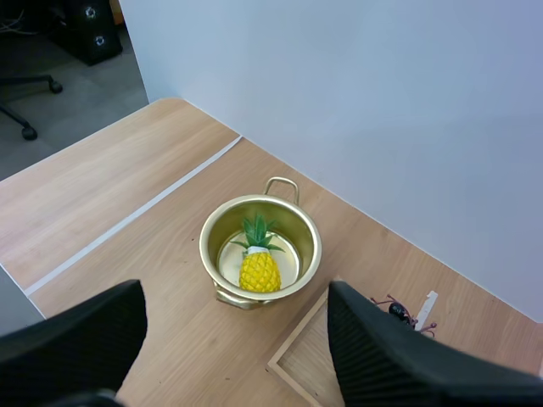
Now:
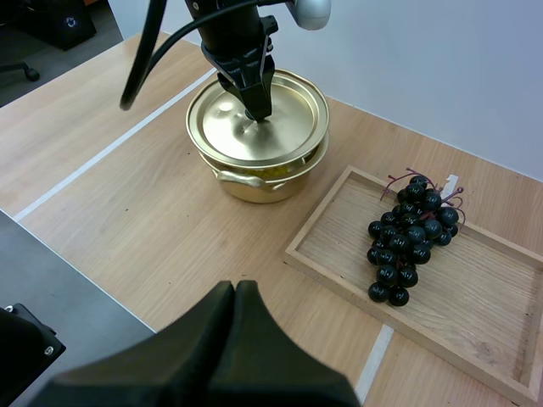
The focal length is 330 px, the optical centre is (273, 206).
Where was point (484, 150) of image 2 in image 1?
[466, 270]
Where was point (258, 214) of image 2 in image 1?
[248, 314]
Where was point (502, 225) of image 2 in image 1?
[472, 352]
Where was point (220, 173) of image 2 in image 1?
[217, 291]
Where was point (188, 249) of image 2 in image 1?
[180, 345]
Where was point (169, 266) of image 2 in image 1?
[161, 361]
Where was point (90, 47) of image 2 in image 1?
[114, 65]
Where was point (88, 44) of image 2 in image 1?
[113, 62]
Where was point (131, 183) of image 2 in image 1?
[136, 266]
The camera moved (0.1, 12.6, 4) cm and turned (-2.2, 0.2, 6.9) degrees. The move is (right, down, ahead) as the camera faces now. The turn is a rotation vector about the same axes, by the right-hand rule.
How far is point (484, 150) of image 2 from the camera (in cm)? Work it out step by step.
Same point in image 1: (466, 270)
Lens distortion: small
With the camera's turn undone = (466, 270) rotated by (2.2, -0.2, -6.9) degrees = (469, 234)
Shift in y = 234 - 150 = 84 px
Pixels from centre = 234 - 206 = 28 px
Depth = (focal length * move down - pixels from centre * move ahead) / shift = (330 * 12.6 - 28 * 4) / 84 = (4158 - 112) / 84 = 4046 / 84 = 48.2 cm
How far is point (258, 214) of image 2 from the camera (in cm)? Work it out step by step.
Same point in image 1: (248, 314)
Lens distortion: small
With the camera's turn undone = (248, 314) rotated by (2.2, -0.2, -6.9) degrees = (259, 302)
Shift in y = 302 - 214 = 88 px
Pixels from centre = 302 - 206 = 96 px
Depth = (focal length * move down - pixels from centre * move ahead) / shift = (330 * 12.6 - 96 * 4) / 88 = (4158 - 384) / 88 = 3774 / 88 = 42.9 cm
